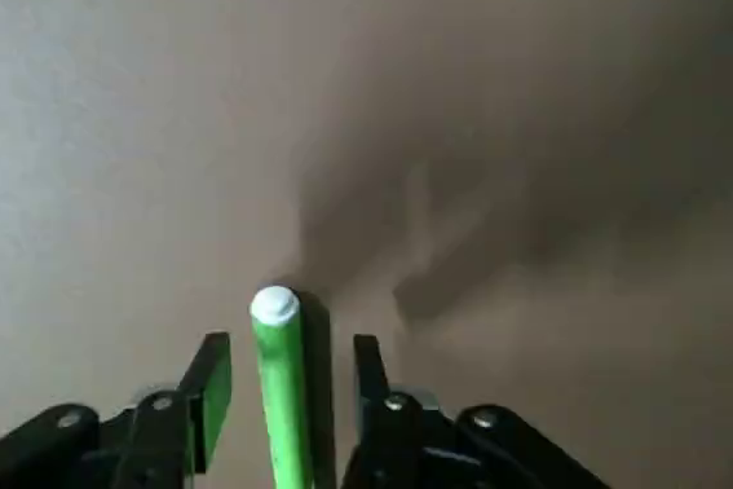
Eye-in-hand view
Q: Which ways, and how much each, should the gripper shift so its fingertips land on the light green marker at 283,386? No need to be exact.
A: 4 millimeters left / 15 millimeters down / 10 millimeters forward.
